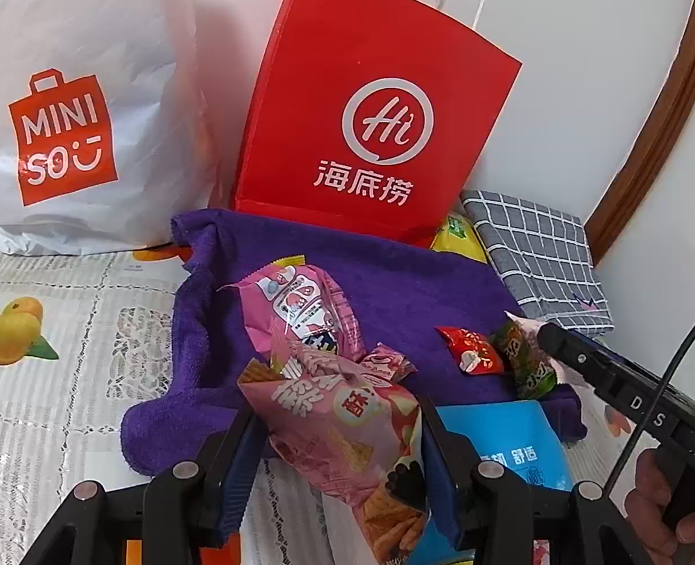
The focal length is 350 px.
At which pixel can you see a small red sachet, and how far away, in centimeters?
(468, 350), 29.2 centimeters

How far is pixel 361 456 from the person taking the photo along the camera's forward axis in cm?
8.6

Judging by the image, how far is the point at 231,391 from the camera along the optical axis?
174mm

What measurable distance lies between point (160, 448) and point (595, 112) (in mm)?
704

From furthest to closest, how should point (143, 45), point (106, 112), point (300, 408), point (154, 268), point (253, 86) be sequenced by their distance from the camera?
point (253, 86), point (154, 268), point (106, 112), point (143, 45), point (300, 408)

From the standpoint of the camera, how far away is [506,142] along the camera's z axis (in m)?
0.450

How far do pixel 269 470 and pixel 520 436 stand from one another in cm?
15.1

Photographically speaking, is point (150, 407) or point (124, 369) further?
point (124, 369)

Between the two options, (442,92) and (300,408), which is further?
(442,92)

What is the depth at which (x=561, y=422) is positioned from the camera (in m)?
0.258

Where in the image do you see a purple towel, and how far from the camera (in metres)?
[400,293], 0.358 metres

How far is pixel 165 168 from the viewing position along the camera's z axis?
23.6cm

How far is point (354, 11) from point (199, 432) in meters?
0.302

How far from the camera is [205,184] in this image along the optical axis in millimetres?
293

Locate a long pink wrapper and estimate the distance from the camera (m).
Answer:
[302, 305], 0.192 m

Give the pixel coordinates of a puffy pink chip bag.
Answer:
(343, 424)

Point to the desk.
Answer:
(29, 430)

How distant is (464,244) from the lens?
421 mm

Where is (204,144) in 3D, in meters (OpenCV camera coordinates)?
(-0.122, -0.122, 0.270)

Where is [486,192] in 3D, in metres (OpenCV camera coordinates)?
(0.200, -0.133, 0.470)

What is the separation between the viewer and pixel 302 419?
0.088 metres

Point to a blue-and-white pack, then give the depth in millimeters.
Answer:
(508, 453), 166 millimeters

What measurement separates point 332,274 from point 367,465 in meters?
0.260
